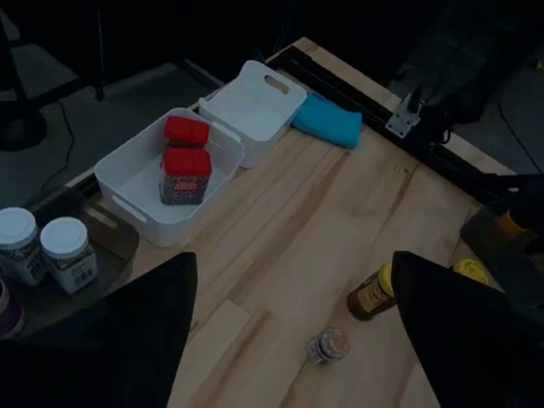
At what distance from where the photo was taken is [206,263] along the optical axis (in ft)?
1.760

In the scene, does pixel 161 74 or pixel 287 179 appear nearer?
pixel 287 179

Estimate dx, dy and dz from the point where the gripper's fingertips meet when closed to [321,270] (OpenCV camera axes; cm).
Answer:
(7.1, 8.6, 48.0)

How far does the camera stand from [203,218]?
57.9cm

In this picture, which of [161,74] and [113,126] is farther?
[161,74]

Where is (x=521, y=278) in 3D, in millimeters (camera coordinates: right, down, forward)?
(456, 136, 673)

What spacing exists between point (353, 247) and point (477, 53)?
343.4 centimetres

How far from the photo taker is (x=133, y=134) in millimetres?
1683

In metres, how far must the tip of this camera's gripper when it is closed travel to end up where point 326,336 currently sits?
0.393

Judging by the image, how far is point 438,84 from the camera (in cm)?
279.8

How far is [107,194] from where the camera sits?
0.478 meters

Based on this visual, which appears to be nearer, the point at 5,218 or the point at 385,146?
the point at 5,218

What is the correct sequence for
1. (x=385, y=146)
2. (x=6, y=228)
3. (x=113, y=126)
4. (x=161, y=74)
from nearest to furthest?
(x=6, y=228), (x=385, y=146), (x=113, y=126), (x=161, y=74)

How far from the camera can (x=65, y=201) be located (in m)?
0.449

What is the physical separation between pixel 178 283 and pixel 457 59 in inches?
145.75

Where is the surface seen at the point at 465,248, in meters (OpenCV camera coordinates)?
(0.379, 0.088, 0.723)

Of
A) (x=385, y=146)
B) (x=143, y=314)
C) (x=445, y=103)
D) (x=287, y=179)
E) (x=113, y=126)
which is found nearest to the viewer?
(x=143, y=314)

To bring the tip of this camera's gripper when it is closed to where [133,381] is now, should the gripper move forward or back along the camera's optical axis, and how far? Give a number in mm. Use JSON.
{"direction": "back", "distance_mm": 43}

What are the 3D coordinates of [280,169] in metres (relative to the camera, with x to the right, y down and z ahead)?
(0.015, -0.065, 0.690)

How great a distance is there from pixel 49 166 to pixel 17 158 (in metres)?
0.121

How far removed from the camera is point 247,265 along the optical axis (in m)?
0.554

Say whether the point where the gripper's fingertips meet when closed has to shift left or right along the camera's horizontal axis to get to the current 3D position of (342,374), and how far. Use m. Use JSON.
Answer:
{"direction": "right", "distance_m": 0.089}

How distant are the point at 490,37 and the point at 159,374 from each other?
395.2cm

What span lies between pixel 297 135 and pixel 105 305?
2.343 feet

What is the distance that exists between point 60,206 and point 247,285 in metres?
0.269

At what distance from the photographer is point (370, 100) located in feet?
2.929

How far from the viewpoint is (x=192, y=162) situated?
1.704ft
